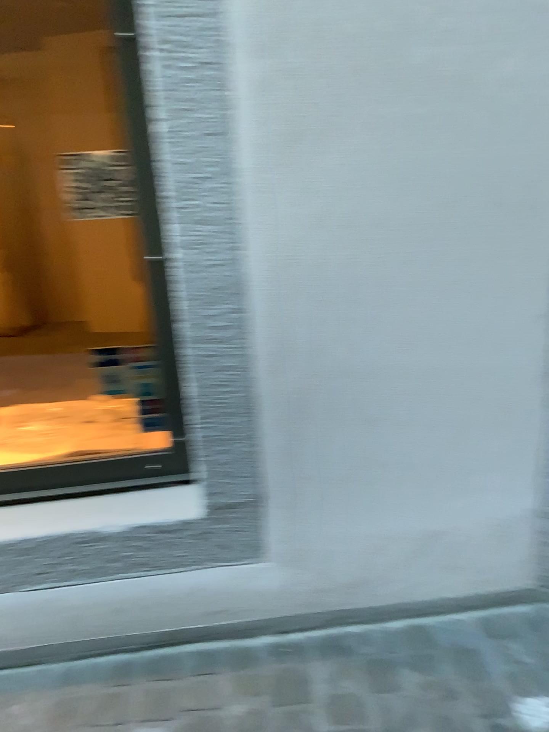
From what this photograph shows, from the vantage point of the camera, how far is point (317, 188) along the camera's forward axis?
1.30m

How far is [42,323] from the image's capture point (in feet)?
14.3

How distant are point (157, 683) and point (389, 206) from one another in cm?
125

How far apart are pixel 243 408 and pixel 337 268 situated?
39 centimetres

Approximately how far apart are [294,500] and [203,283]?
584 millimetres

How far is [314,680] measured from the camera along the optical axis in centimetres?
147

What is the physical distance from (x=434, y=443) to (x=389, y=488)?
162mm

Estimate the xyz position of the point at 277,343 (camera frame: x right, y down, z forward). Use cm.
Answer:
(1, -3, 139)

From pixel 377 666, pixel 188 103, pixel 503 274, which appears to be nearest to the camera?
pixel 188 103

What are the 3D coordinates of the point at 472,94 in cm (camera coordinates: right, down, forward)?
(42, -55, 128)

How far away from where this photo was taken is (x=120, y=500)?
1544 millimetres

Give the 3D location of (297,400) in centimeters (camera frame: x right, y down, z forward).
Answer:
(6, 10, 144)

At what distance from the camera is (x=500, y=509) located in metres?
1.60

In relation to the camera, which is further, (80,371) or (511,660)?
(80,371)

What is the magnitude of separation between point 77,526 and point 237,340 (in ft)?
2.01

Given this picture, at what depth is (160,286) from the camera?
1.50 meters

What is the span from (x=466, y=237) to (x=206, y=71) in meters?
0.66

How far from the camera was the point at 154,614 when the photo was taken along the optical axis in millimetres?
1564

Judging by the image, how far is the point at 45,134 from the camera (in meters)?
3.98

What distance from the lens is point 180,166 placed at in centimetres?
127

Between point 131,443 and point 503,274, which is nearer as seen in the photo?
point 503,274

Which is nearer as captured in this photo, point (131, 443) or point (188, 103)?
point (188, 103)

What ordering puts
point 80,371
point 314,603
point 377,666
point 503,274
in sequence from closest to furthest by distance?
point 503,274
point 377,666
point 314,603
point 80,371
